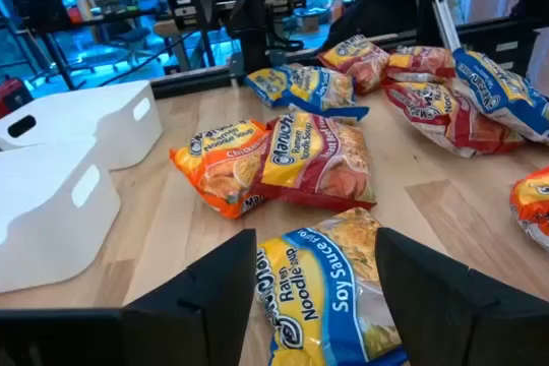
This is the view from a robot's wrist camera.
The separation between the fingertips and the blue packet at 508,101 measures 30cm.
In camera coordinates, the orange Maruchan packet at 219,161 has a depth of 36cm.
Centering the tool tip on the orange Maruchan packet at 219,161 calls for a sideways translation of 8cm left.
